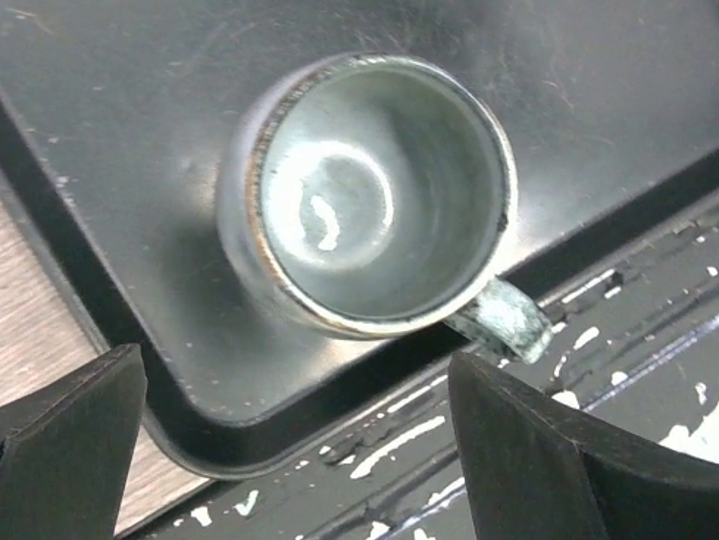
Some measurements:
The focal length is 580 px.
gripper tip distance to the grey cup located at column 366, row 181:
116 millimetres
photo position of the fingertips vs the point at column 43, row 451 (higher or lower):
higher
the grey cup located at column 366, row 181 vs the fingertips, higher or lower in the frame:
higher
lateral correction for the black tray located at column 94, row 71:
left
